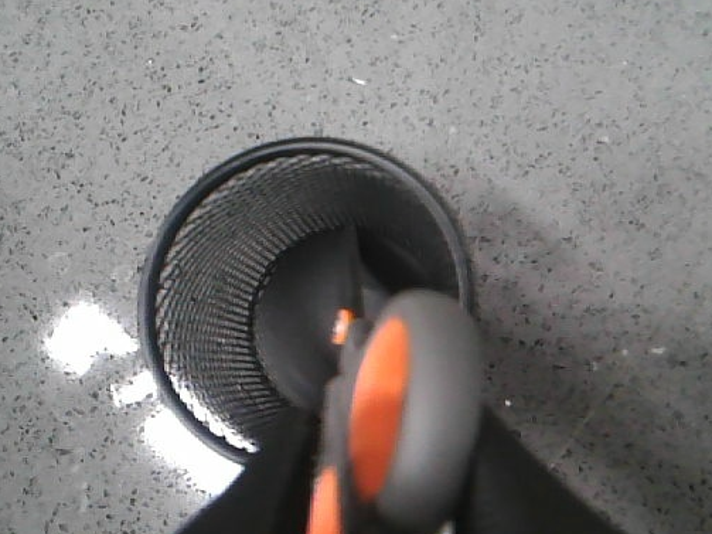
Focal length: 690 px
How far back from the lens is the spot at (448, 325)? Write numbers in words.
Ten centimetres
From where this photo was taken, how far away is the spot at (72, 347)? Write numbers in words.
Twenty-nine centimetres
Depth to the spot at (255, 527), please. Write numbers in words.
Eight centimetres
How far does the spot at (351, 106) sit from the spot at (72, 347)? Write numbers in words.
Fifteen centimetres
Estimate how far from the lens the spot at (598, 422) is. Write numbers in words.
Twenty-six centimetres
